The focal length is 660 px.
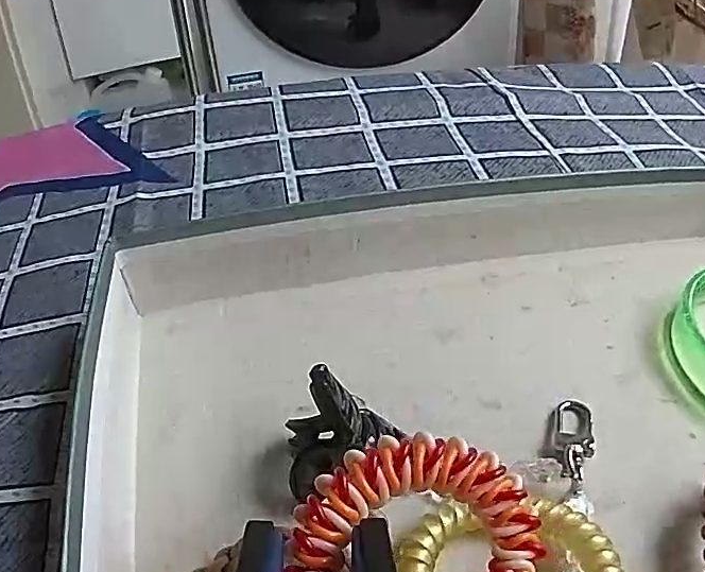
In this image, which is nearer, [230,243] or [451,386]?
[451,386]

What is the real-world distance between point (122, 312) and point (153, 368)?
0.02 metres

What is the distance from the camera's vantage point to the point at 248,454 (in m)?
0.18

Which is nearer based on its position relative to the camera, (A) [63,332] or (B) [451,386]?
(B) [451,386]

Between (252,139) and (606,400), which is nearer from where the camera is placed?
(606,400)

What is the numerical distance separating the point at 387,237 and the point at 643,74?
0.892ft

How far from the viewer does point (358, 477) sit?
5.05 inches

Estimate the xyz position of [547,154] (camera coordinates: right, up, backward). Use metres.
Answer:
(0.096, 0.067, -0.311)

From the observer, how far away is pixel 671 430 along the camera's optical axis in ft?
0.60

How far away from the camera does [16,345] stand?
0.23 meters

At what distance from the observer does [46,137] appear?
351 mm

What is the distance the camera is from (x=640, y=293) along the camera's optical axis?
0.23 m

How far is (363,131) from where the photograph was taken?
33.0cm

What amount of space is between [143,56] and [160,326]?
1052mm

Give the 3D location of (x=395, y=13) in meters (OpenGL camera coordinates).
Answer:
(0.083, 0.506, -1.138)

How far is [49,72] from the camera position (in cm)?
95.2

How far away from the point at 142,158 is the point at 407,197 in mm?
162
